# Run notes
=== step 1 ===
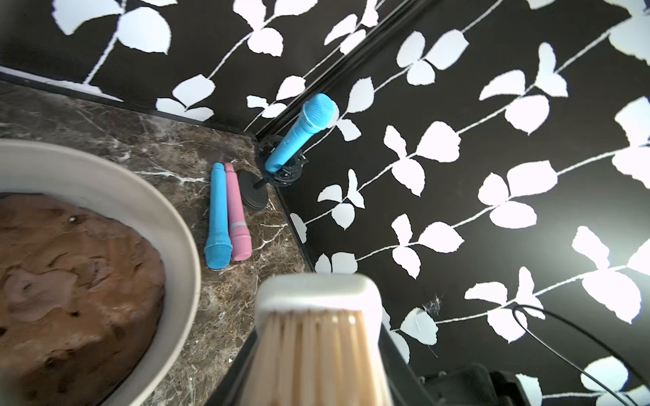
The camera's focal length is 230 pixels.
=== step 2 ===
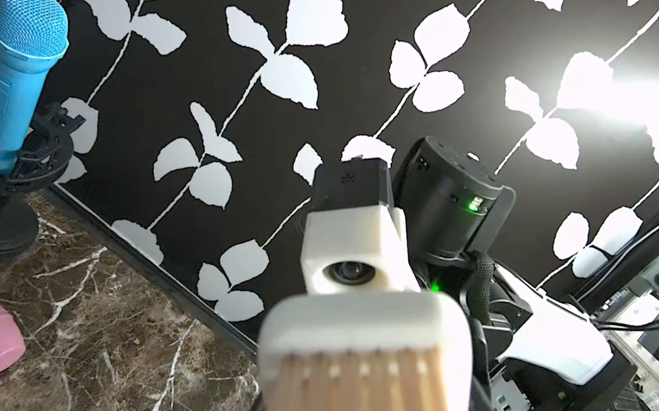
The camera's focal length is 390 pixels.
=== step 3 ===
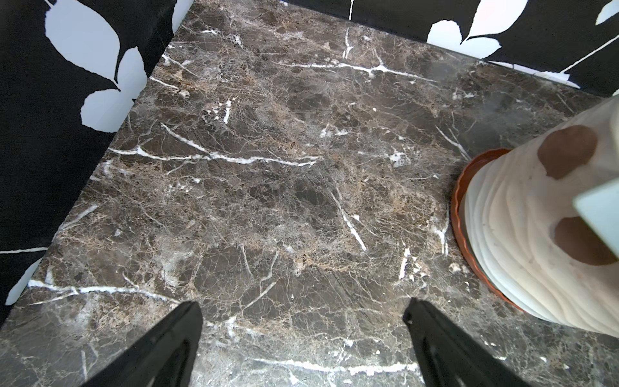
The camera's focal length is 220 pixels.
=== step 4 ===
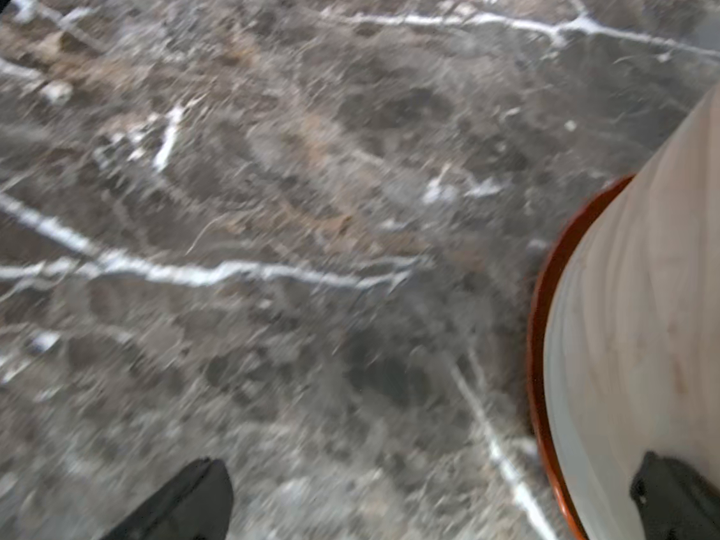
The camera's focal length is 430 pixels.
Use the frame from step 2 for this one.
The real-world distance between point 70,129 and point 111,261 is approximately 23.8 cm.
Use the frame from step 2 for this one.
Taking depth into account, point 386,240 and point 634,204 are 76.0 cm apart.
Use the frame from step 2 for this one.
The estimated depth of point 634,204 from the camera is 66.1 cm.
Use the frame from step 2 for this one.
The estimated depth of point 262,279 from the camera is 78.4 cm.
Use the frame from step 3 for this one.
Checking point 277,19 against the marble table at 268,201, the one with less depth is the marble table at 268,201.
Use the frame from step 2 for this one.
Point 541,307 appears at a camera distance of 33.6 cm.
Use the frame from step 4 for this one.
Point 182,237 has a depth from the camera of 23.5 cm.
